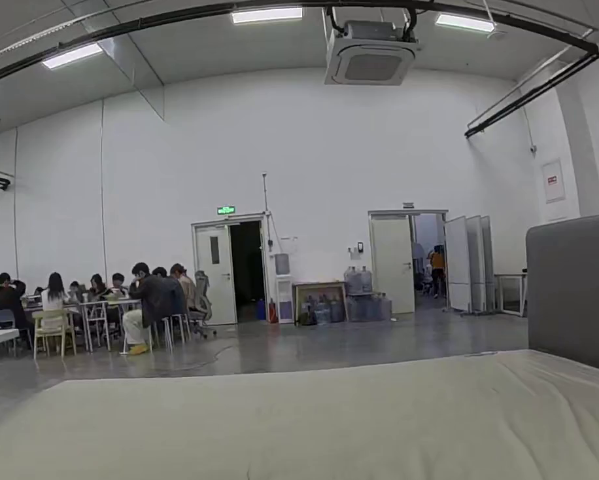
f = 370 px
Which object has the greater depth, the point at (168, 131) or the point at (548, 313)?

The point at (168, 131)

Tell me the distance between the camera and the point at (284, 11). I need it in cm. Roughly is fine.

568 cm

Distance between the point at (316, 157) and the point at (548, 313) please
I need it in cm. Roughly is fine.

667 cm

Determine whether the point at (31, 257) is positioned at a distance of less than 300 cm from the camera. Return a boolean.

False

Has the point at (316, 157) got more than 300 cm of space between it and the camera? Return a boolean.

True

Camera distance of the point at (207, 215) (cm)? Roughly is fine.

732 cm

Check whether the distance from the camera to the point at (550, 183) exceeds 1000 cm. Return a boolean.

False

